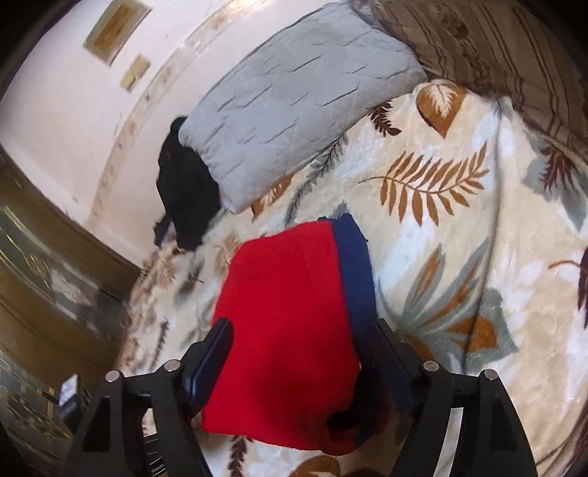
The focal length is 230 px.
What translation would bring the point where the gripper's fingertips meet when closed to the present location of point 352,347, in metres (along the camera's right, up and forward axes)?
(0.039, -0.030, 0.027)

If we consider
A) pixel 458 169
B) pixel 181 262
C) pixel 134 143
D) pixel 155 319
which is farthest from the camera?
pixel 134 143

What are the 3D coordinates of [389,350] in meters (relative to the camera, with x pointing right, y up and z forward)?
(0.039, -0.040, 0.086)

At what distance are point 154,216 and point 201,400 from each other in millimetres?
1303

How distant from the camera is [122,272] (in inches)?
45.97

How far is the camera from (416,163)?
25.7cm

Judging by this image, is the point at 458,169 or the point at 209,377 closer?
the point at 209,377

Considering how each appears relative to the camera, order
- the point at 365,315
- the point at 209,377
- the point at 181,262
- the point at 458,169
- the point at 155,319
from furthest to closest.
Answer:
the point at 181,262
the point at 155,319
the point at 458,169
the point at 365,315
the point at 209,377

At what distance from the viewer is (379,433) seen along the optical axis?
12.4 cm

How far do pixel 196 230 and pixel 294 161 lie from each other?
400 millimetres

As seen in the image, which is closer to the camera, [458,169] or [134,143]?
[458,169]

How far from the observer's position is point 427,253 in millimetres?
189

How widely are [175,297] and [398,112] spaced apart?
667 millimetres

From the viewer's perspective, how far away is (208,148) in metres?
0.480

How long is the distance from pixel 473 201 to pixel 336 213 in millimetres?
187

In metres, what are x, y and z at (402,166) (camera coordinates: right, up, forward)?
(0.144, 0.128, 0.271)

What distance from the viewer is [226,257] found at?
47.3 cm

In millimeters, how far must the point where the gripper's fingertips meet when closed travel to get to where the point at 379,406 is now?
91

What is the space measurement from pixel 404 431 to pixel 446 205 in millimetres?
216

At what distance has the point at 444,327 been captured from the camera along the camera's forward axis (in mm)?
142

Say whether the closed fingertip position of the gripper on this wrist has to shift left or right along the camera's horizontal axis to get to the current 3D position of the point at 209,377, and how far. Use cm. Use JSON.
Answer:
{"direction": "left", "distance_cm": 3.8}

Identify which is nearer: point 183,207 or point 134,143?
point 183,207

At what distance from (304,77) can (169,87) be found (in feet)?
2.138

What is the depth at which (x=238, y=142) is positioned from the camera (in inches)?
17.41

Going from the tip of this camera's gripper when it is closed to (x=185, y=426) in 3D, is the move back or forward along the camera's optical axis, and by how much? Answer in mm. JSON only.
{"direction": "back", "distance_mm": 83}

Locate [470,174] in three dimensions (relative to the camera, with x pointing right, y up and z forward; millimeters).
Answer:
(196, 96, 189)

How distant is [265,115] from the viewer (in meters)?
0.408
